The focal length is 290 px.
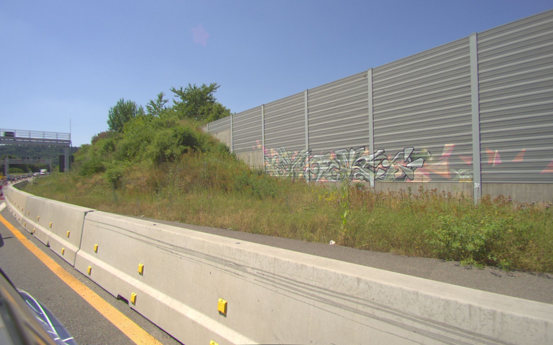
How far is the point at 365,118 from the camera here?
13134mm

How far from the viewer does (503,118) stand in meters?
9.20

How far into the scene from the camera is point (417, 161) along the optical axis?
11.3 m

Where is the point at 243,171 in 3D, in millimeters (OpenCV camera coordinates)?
(-1776, 2, 17716)

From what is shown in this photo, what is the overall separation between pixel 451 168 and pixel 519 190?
2.01 m

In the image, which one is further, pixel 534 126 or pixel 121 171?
pixel 121 171

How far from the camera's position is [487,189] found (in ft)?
31.4

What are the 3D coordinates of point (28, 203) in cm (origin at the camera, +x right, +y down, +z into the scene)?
(-713, 92, 843)

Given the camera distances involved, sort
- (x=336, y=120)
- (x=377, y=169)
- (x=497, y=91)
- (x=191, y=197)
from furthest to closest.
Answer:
(x=336, y=120) → (x=377, y=169) → (x=191, y=197) → (x=497, y=91)

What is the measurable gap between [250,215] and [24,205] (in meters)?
7.02

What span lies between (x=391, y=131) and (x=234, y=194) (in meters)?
7.63

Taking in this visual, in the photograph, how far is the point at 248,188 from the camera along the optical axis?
45.1 ft

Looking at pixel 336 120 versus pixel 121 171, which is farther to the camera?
pixel 121 171

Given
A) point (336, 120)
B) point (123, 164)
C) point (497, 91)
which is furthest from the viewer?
point (123, 164)

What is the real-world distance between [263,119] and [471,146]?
12040 millimetres

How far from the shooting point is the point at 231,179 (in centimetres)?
1580

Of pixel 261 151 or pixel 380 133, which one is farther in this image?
pixel 261 151

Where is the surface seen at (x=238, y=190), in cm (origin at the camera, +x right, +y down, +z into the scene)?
(-172, 93, 1456)

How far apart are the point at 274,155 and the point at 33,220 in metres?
12.6

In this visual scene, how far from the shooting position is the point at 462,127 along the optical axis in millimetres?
10116

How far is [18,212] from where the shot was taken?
32.6 feet

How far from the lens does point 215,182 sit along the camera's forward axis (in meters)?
14.5

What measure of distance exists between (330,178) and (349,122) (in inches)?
113
